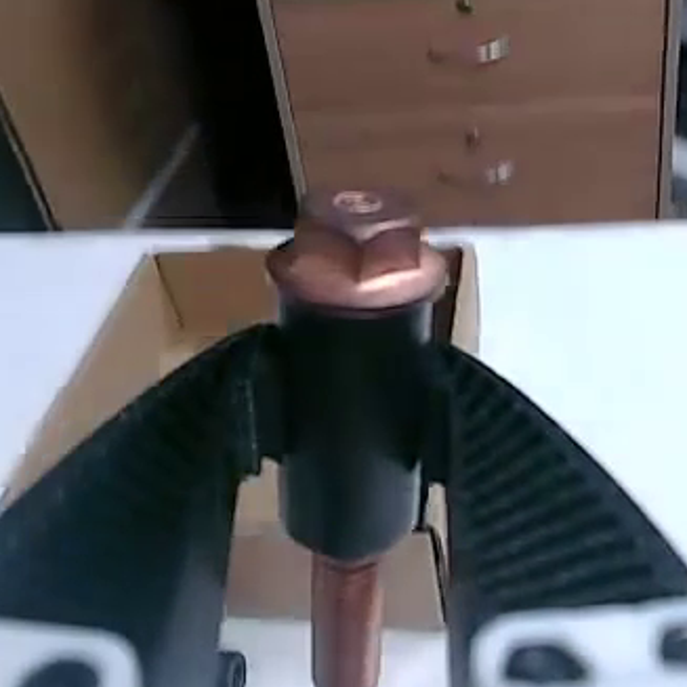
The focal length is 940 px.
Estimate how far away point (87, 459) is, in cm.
10.4
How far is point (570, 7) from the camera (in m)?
1.192
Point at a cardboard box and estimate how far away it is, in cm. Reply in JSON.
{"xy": [181, 301], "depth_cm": 45.1}
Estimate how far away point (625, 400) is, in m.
0.399
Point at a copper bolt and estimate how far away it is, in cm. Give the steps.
Pixel: (345, 591)
Edge pixels: (314, 632), (381, 632)
Span in pixels = 381 - 314 = 67 px
True span ≈ 1.0 cm
Distance = focal length × true span / span in pixels = 940 × 1.0 / 67 = 14.0 cm
